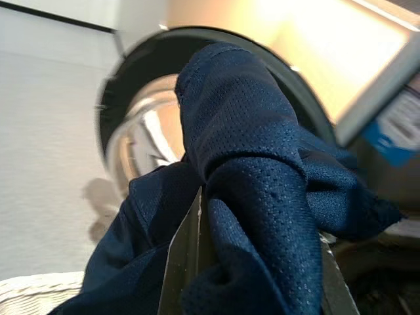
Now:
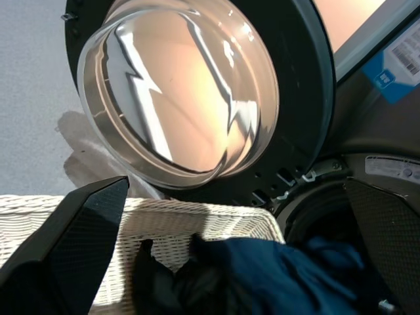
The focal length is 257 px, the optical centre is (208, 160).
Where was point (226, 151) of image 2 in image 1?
hidden
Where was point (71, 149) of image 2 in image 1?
[95, 215]
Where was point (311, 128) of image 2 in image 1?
hidden
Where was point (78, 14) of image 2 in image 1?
[111, 105]
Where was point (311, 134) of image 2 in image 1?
hidden
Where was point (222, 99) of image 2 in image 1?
hidden
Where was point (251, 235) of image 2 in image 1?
hidden
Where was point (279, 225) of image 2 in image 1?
hidden
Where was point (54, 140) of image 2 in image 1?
[81, 207]
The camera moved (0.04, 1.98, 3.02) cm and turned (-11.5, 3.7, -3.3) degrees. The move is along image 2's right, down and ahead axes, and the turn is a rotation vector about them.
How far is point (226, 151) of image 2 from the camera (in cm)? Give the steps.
Same point in image 1: hidden, so can't triangulate
Depth by eye ~ 35.8 cm
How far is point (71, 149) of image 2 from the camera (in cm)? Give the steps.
Same point in image 1: (95, 215)
Lens distortion: small
With the camera's turn undone = (95, 215) rotated by (11.5, -3.7, 3.3) degrees = (76, 156)
Parallax in y = 156 - 149 = 7 px, too small to triangulate
Depth by eye ~ 64.7 cm
